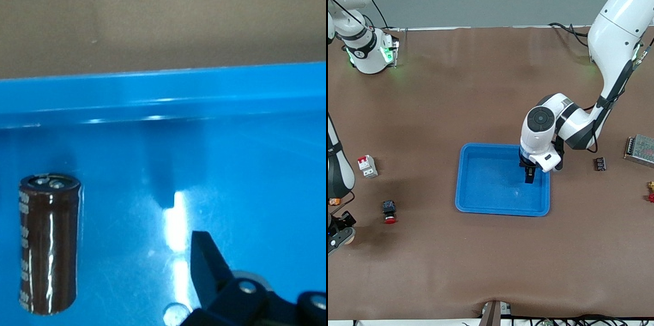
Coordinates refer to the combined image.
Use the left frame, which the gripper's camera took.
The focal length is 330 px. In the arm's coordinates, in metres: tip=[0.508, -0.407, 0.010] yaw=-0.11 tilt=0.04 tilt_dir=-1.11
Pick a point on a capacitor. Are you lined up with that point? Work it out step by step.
Capacitor: pixel (49, 243)
Spot straight below the gripper: (94, 234)
Gap right in the image ~ -0.019 m
Gap up in the image ~ 0.009 m (as if seen from straight overhead; perspective puts the point's pixel below the landing spot)
Image right, in the arm's axes = (cos(yaw), sin(yaw)) = (cos(-0.11), sin(-0.11)) = (0.994, -0.110)
Image up, in the arm's axes = (-sin(yaw), cos(yaw)) = (0.110, 0.994)
Move = gap right * image right + gap up * image up = -0.019 * (0.994, -0.110) + 0.009 * (0.110, 0.994) = (-0.018, 0.011) m
New position = tip + move = (0.508, -0.407) + (-0.018, 0.011) = (0.490, -0.396) m
Length of the move = sqrt((-0.018)**2 + 0.011**2) = 0.021 m
Lined up (within 0.02 m)? 0.021 >= 0.02, so no
